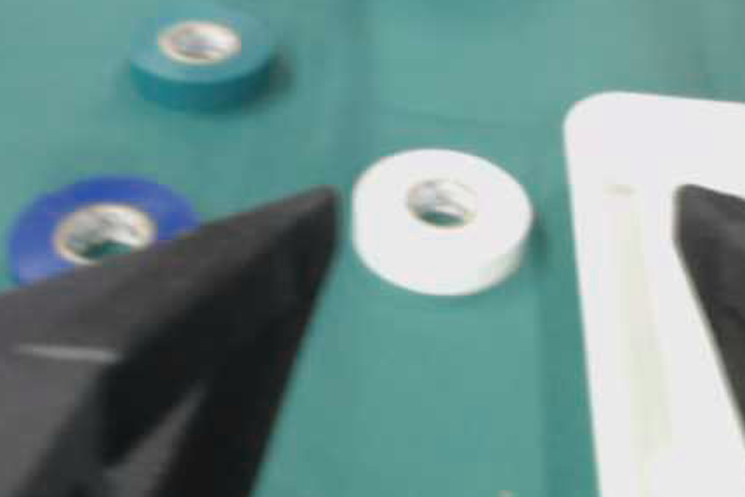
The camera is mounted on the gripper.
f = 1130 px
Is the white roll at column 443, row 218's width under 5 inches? yes
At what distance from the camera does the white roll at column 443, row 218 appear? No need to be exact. 20 inches
